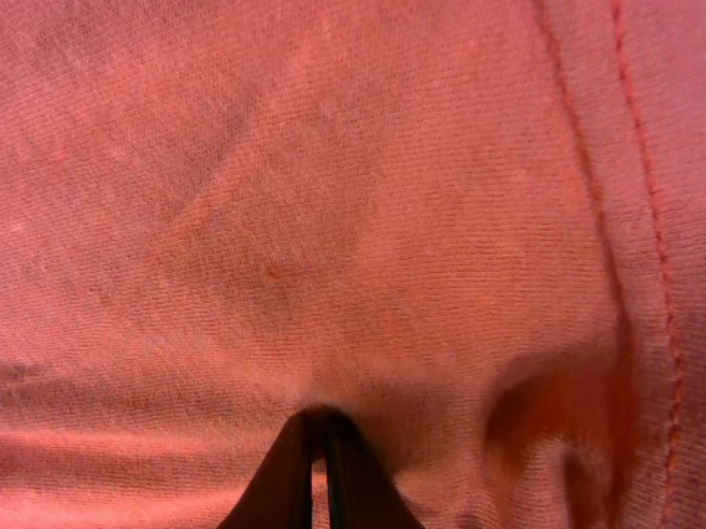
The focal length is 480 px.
Which is nearer in depth, the point at <144, 503> or the point at <347, 484>? Tell me briefly.
Answer:
The point at <347, 484> is the nearer one.
How far is the point at <187, 412> from me, looking through this camera? Roughly is fine. Tell me briefly.
Answer:
About 0.10 m from the camera.
Quick one: depth of the point at <137, 478>? Roughly is fine. Tell me briefly.
Answer:
Approximately 0.11 m.
